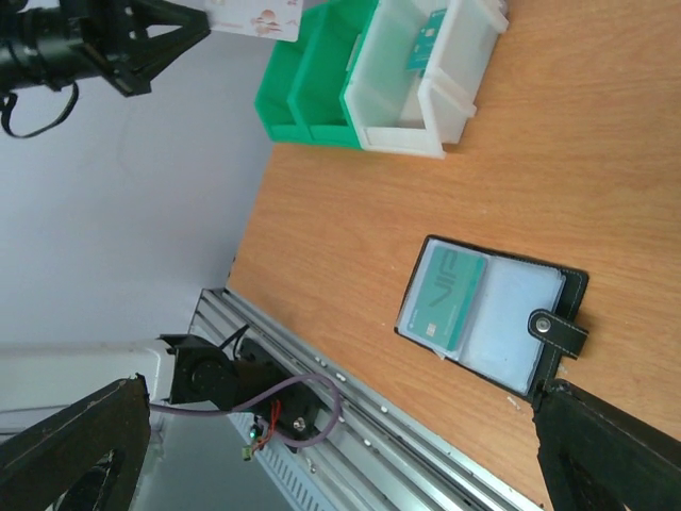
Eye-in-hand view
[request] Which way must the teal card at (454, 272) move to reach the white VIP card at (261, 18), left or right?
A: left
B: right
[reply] A
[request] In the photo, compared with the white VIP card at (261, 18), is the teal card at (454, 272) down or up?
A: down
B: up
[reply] A
